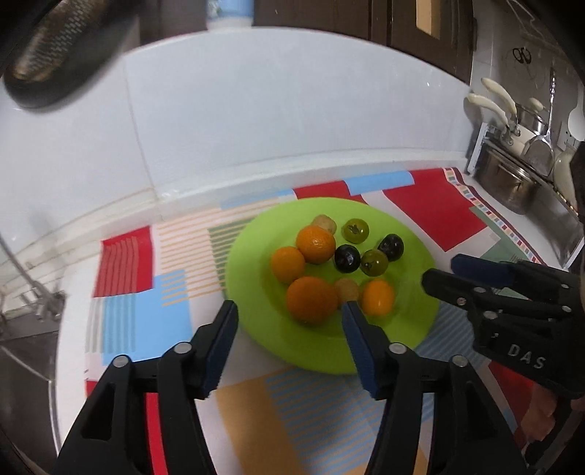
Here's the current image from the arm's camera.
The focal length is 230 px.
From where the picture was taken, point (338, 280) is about 19.3 cm away.
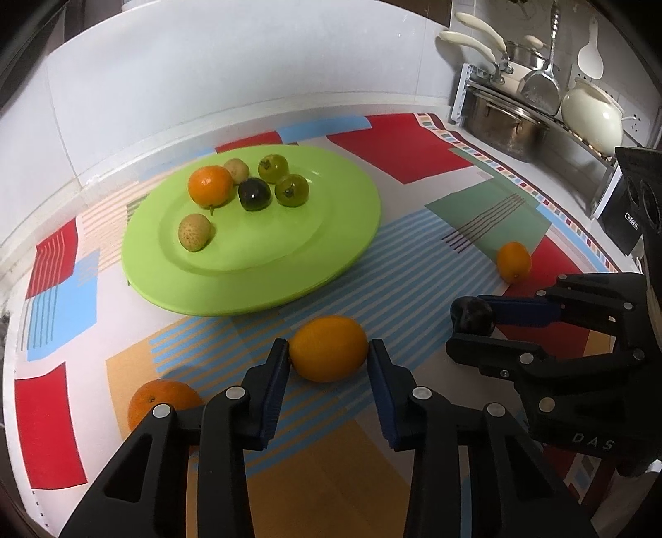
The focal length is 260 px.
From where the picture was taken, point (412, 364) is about 13.0 cm away.
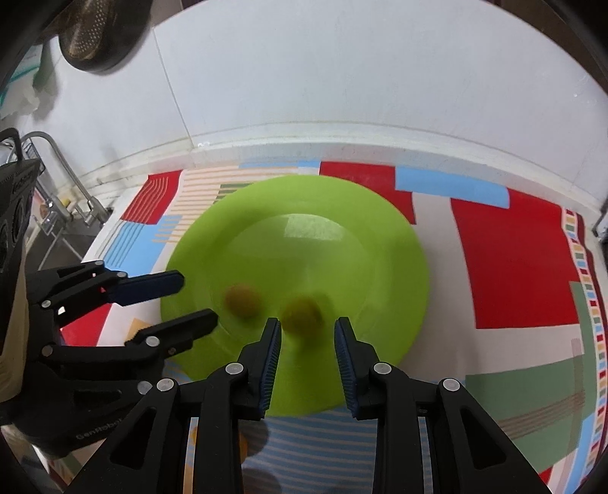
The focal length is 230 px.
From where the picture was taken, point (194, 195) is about 27.4 cm away.
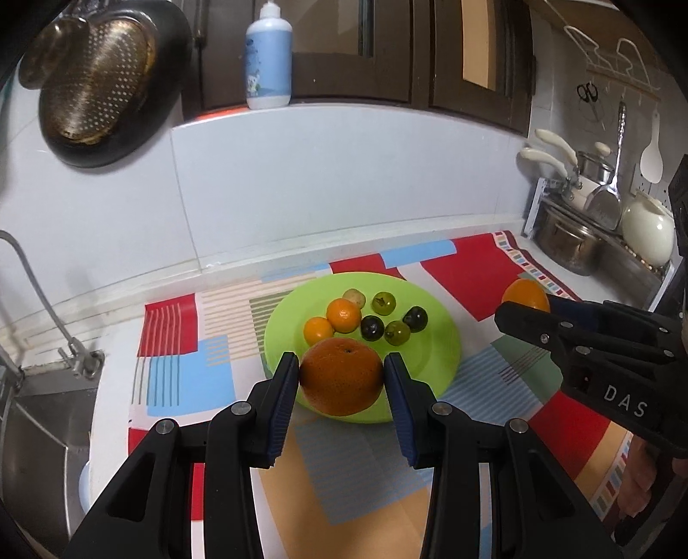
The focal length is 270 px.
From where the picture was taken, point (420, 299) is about 33.3 cm away.
